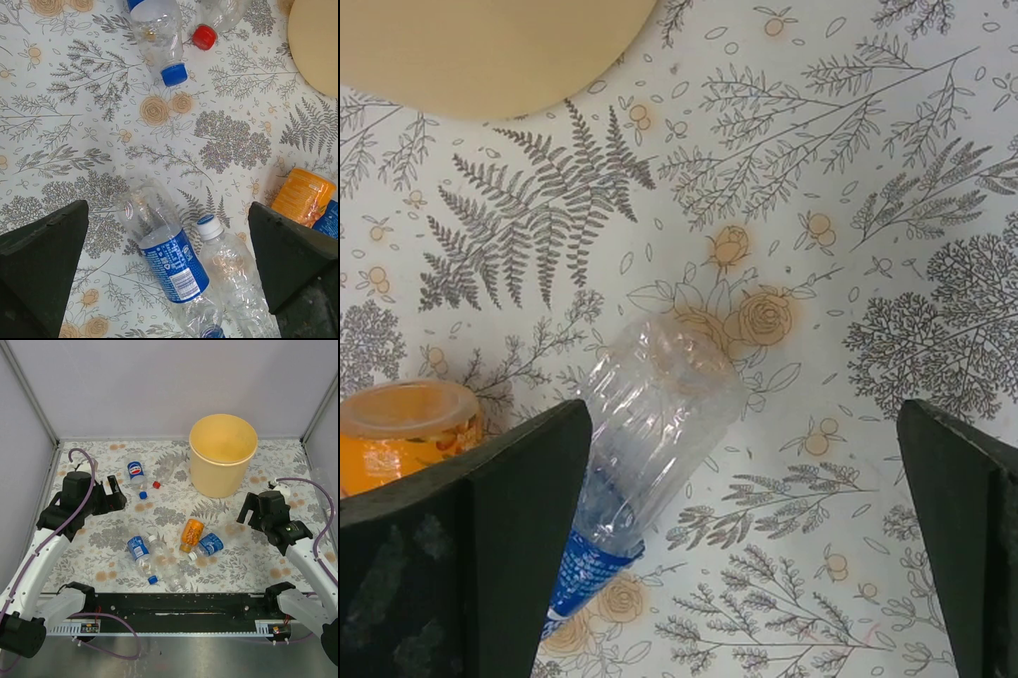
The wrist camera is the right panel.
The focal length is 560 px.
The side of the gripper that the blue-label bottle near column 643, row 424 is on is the left.
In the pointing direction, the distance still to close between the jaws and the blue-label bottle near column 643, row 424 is 0.074m.
